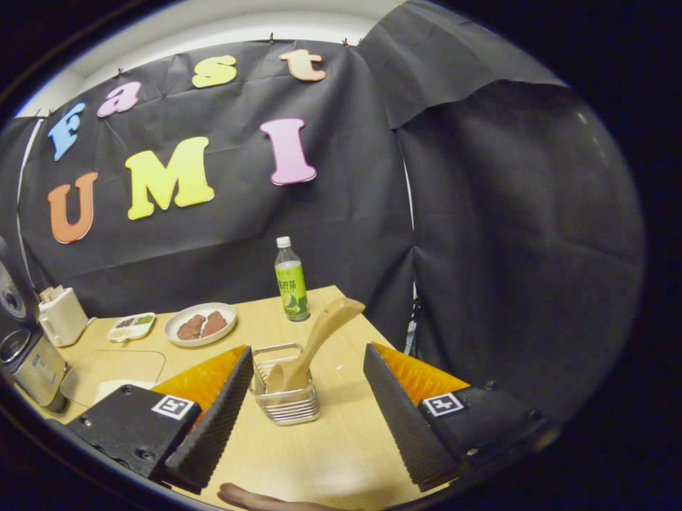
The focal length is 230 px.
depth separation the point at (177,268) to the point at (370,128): 15cm.
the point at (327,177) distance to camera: 80cm.
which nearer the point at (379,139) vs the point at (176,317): The point at (176,317).
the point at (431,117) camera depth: 63cm.
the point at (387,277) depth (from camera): 93cm.
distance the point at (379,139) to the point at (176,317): 103cm.
